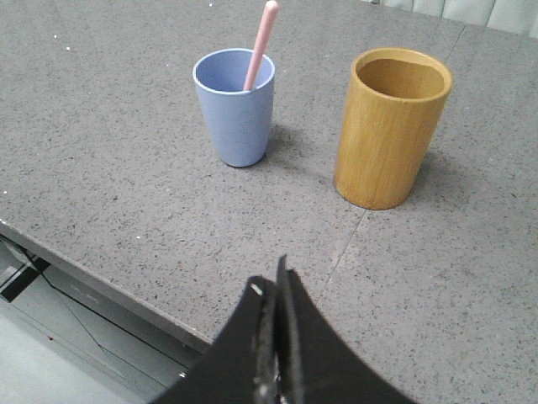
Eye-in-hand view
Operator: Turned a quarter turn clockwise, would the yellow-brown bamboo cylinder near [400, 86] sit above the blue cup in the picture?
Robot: no
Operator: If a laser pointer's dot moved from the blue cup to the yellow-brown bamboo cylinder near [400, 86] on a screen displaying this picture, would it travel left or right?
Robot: right
